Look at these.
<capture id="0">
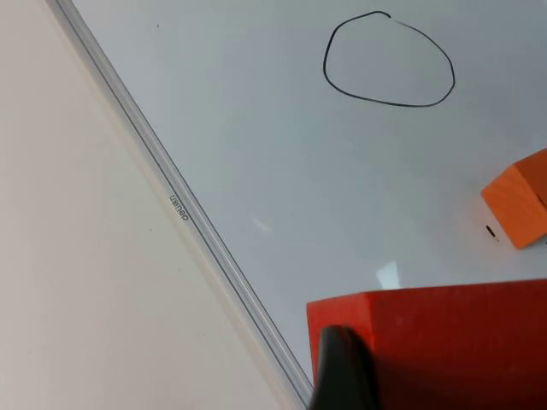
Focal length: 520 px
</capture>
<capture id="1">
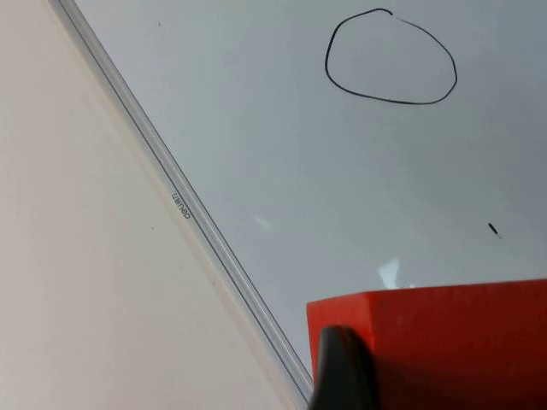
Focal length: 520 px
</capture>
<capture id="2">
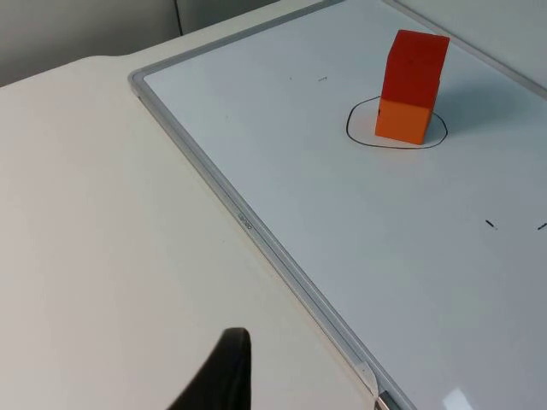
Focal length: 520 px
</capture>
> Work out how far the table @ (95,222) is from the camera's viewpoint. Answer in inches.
20.0
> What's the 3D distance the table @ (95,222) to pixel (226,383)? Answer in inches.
17.9
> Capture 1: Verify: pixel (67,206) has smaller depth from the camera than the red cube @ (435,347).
no
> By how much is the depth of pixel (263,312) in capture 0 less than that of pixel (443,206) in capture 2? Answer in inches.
5.7
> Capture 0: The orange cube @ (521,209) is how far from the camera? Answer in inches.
14.3
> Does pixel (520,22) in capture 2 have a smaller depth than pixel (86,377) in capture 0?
no
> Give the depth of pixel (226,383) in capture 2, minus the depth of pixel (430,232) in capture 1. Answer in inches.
-11.7
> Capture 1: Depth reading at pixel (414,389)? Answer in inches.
4.3
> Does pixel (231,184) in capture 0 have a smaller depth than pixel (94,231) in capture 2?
yes
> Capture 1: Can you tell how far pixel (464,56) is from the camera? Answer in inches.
17.5
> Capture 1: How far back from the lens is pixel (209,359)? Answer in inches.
13.5
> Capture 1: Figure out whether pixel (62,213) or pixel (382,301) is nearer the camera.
pixel (382,301)
